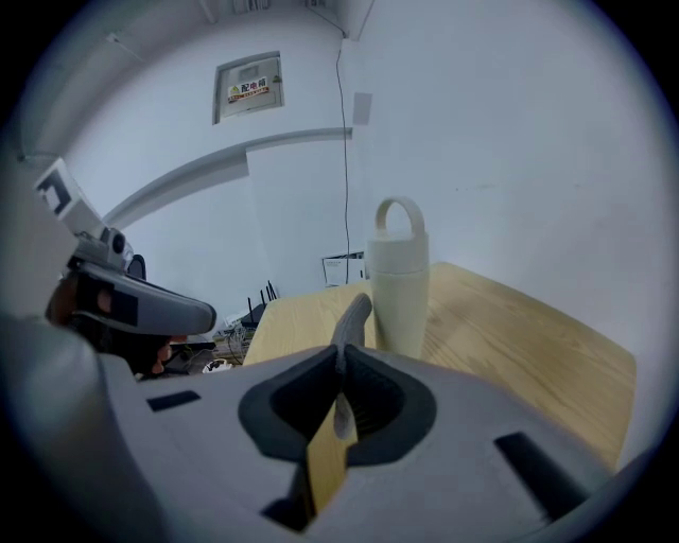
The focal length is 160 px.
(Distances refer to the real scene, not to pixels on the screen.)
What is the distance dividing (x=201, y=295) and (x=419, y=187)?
1.64 meters

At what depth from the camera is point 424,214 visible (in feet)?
1.91

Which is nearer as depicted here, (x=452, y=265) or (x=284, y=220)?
(x=452, y=265)

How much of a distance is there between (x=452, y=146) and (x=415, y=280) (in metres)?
0.52

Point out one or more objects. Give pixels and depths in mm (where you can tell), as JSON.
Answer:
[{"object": "container", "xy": [398, 285], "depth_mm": 134}, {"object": "cloth", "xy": [354, 318]}]

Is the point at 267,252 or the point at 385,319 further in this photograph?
the point at 267,252

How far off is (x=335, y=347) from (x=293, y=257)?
0.98 metres

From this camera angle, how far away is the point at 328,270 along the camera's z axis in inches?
42.61

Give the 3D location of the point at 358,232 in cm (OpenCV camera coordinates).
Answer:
(11.6, -22.9, 105.0)

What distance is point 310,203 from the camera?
0.94 metres

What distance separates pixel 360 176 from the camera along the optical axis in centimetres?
94.1

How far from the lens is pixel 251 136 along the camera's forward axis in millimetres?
710

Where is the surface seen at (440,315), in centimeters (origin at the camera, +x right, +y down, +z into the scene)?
(19.6, 9.5, 27.6)

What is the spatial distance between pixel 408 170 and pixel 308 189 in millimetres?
589

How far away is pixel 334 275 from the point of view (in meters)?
1.07

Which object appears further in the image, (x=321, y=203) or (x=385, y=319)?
(x=321, y=203)

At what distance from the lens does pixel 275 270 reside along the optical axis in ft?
3.37

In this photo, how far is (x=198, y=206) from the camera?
2.891ft
